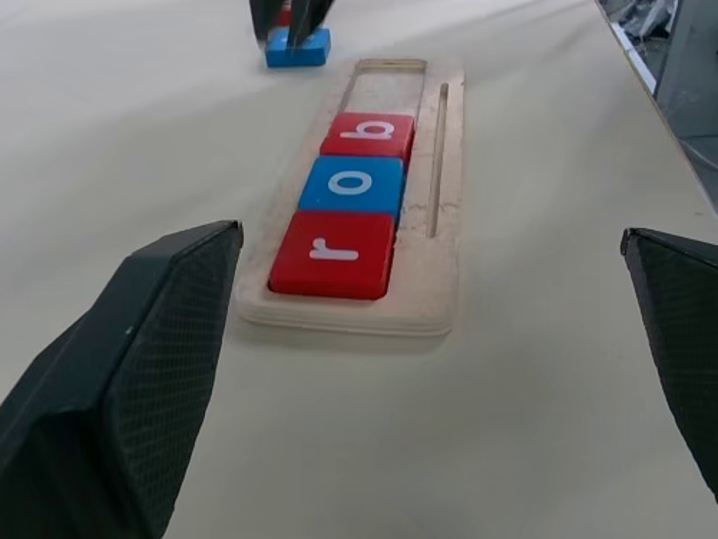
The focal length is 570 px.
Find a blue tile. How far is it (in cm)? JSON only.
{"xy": [344, 184], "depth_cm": 17.1}
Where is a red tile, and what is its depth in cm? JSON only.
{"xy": [334, 253], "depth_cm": 14.6}
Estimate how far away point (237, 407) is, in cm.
12.1
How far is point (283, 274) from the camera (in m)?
0.141
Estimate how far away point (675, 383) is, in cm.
8.4
